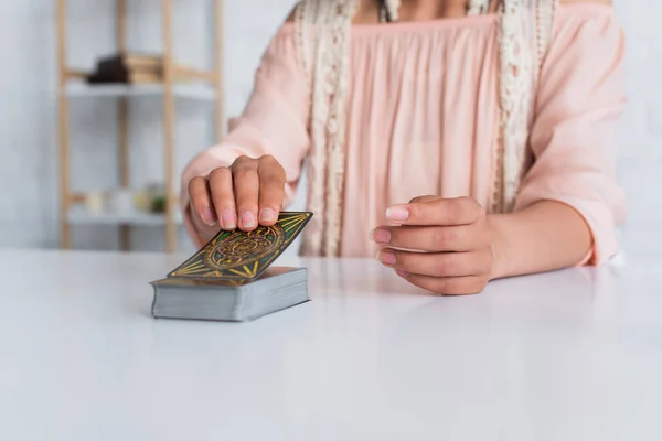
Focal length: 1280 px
### Tell me which of the blurred wooden shelf at (140, 90) and the deck of tarot cards is more distant from the lens. Answer in a sentence.
Of the blurred wooden shelf at (140, 90) and the deck of tarot cards, the one sitting further away is the blurred wooden shelf.

### What is the depth value of the dark object on shelf at (128, 70)? Use meters. Answer in a sentence.
As far as I can tell, the dark object on shelf at (128, 70) is 3.01 metres from the camera.

### What distance is the surface at (406, 238) from the camera at? Use meters. Answer in a sentence.
As far as I can tell, the surface at (406, 238) is 1.14 metres from the camera.

